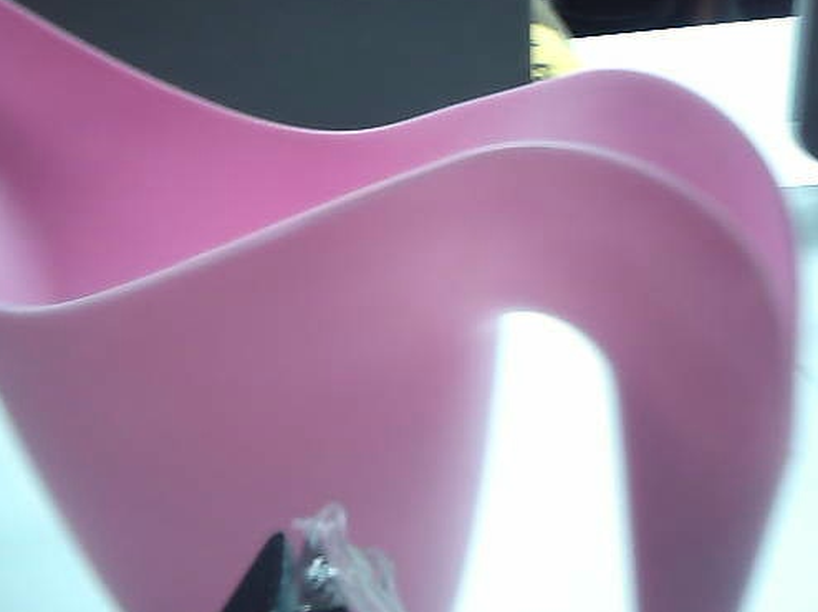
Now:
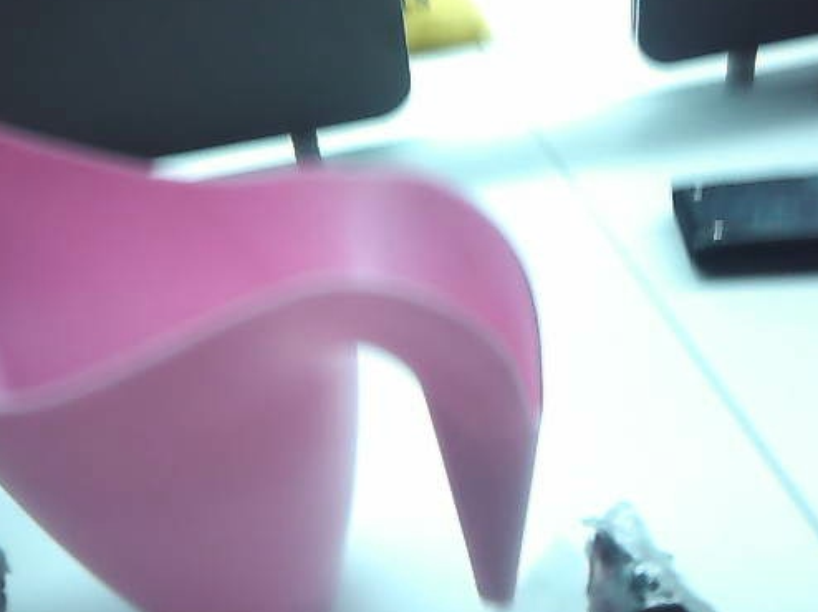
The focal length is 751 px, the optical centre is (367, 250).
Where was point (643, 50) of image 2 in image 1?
[804, 144]
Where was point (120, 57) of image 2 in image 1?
[239, 88]
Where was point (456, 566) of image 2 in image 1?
out of view
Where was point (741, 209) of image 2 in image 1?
out of view
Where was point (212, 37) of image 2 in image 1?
[336, 77]
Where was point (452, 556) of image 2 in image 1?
out of view
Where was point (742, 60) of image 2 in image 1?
out of view
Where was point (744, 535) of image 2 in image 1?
out of view
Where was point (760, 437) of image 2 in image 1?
out of view
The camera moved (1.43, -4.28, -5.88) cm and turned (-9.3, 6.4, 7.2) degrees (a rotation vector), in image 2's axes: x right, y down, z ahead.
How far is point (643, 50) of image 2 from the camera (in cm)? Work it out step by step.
Match in image 1: (804, 144)
Lens distortion: small
Corrected for the turn = (804, 144) rotated by (9.3, -6.4, -7.2) degrees = (690, -23)
Disparity in y = -23 − 50 = -73 px
Pixels from centre = -23 − 250 = -273 px
Depth = (focal length × move down − pixels from centre × move ahead) / disparity = (751 × (-4.28) − (-273) × (-5.88)) / (-73) = (-3214.28 − 1605.24) / (-73) = -4819.52 / (-73) = 66.0 cm
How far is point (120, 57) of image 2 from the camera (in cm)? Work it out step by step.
Match in image 1: (239, 88)
Lens distortion: small
Corrected for the turn = (239, 88) rotated by (9.3, -6.4, -7.2) degrees = (113, -27)
Disparity in y = -27 − 57 = -84 px
Pixels from centre = -27 − 250 = -277 px
Depth = (focal length × move down − pixels from centre × move ahead) / disparity = (751 × (-4.28) − (-277) × (-5.88)) / (-84) = (-3214.28 − 1628.76) / (-84) = -4843.04 / (-84) = 57.7 cm
